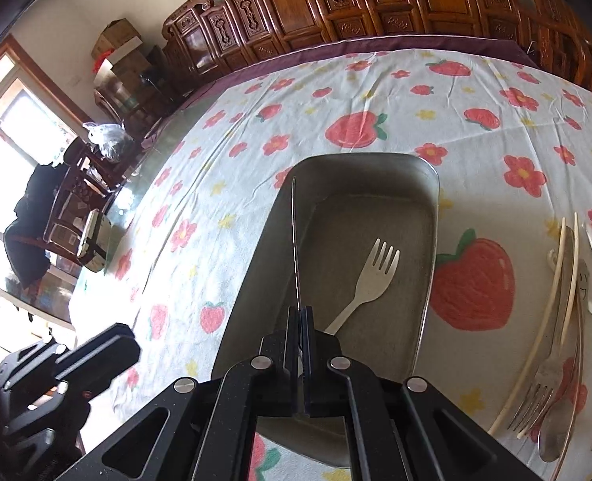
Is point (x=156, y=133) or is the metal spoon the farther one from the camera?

point (x=156, y=133)

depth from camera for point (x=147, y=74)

43.6 inches

